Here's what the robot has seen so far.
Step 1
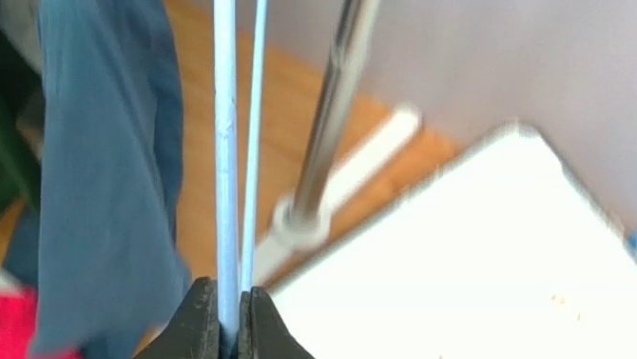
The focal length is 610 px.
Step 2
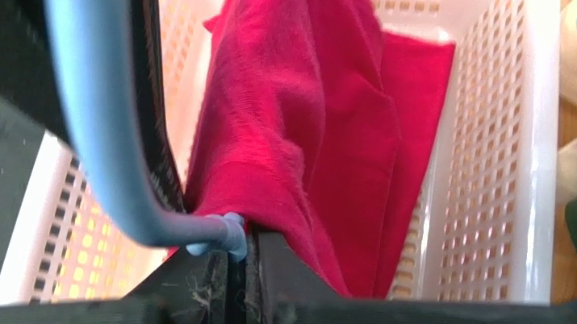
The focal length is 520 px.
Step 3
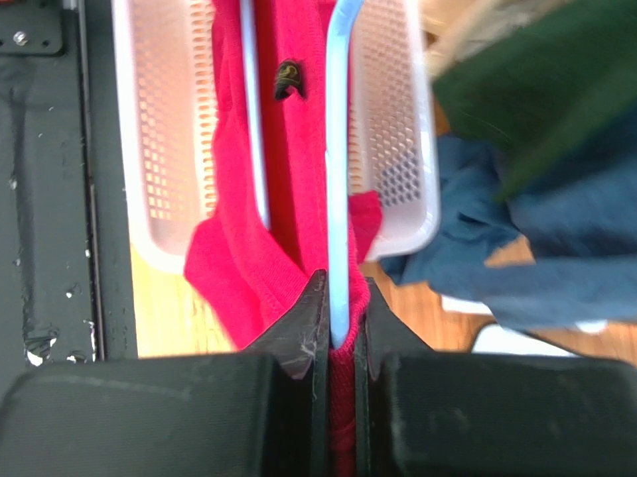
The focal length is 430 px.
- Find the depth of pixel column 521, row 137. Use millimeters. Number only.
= 342
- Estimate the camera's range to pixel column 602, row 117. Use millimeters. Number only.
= 250
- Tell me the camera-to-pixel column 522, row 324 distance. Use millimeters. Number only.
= 324
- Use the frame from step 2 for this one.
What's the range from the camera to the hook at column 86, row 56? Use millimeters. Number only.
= 49
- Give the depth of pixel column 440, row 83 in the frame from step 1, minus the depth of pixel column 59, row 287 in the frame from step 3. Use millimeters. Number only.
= 201
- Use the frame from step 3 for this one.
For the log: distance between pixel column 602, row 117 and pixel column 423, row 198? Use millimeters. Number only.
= 165
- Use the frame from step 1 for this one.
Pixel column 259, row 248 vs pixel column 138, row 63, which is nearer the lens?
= pixel column 138, row 63
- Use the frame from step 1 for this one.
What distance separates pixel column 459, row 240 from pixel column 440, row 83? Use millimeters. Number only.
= 235
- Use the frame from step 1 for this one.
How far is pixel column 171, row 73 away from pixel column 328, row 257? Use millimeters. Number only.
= 226
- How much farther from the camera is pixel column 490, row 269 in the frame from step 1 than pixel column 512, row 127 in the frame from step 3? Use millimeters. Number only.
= 103
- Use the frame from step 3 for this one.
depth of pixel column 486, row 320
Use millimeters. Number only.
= 489
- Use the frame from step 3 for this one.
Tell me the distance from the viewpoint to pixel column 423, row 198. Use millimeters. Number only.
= 391
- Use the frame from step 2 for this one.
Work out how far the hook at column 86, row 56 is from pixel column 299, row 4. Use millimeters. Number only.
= 151
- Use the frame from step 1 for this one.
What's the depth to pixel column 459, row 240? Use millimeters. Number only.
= 457
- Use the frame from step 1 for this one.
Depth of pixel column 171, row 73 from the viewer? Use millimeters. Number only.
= 563
